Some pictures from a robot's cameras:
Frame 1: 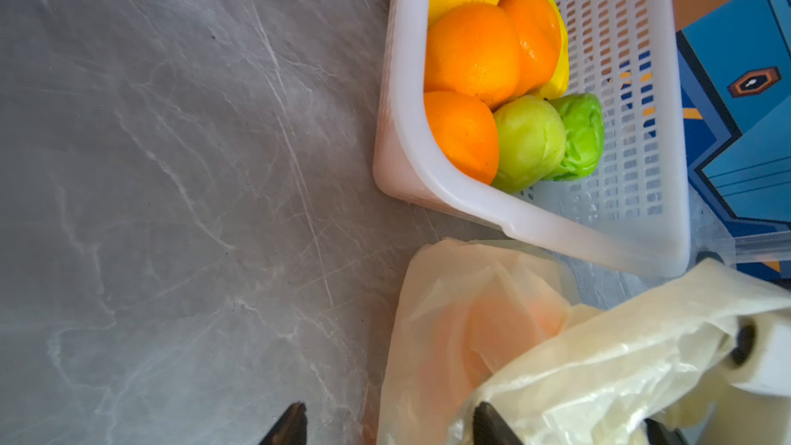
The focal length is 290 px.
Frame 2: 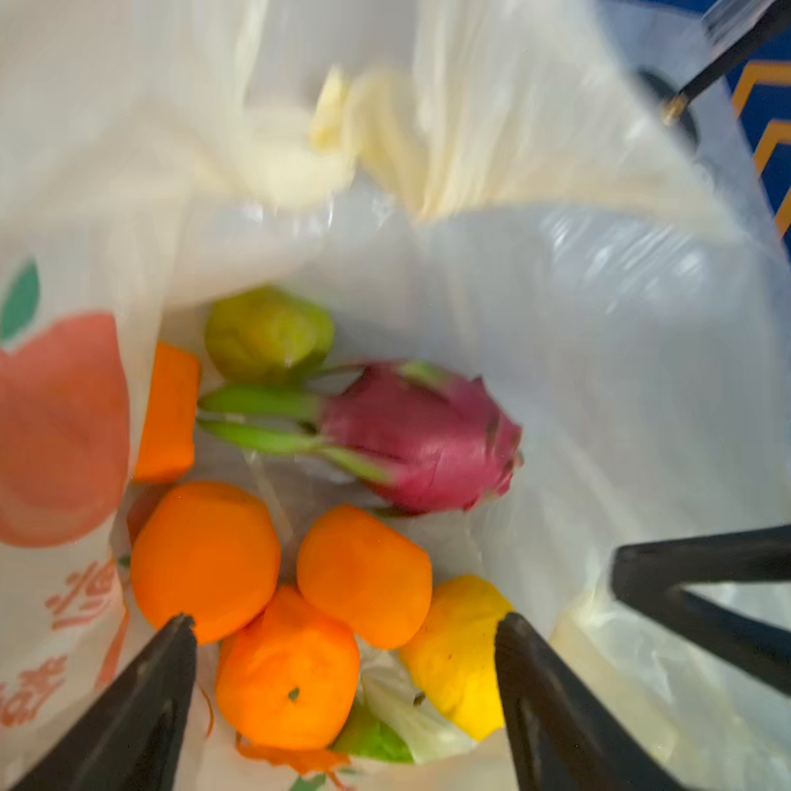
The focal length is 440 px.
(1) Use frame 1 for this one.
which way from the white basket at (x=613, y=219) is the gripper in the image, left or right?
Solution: left
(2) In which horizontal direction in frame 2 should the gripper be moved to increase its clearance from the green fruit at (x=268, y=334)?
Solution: right
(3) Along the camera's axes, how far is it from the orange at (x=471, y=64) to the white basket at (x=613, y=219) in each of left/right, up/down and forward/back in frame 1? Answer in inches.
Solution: right by 6, down by 3 and forward by 3
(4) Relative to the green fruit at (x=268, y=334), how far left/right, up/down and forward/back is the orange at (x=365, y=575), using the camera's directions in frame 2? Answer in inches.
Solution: right by 2, down by 5 and back by 0
